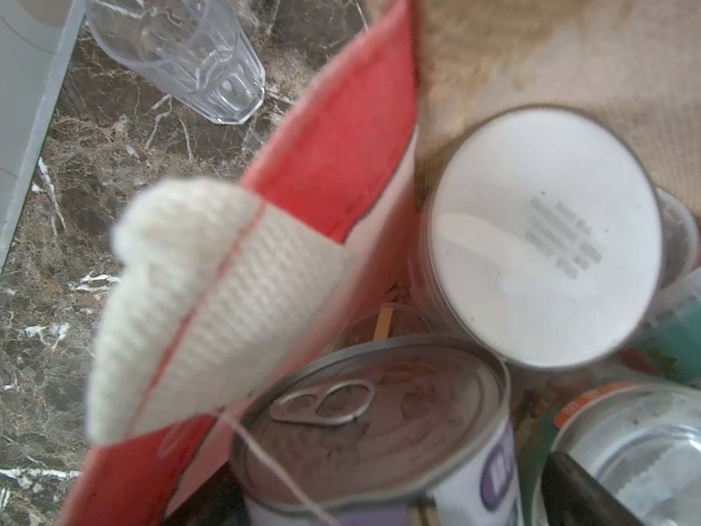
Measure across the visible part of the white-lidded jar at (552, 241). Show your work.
Actual span ~ 8.2 cm
Endpoints: (440, 180), (653, 296)
Apparent span = sqrt((653 - 440)**2 + (296 - 180)**2) = 243 px
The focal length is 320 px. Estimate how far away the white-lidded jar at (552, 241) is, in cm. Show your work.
Distance from the camera = focal length * actual span / apparent span = 320 * 8.2 / 243 = 10.8 cm
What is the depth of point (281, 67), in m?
0.28
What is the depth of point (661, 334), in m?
0.15
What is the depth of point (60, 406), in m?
0.30
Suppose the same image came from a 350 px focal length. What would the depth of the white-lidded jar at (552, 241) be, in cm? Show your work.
Distance from the camera = focal length * actual span / apparent span = 350 * 8.2 / 243 = 11.8 cm
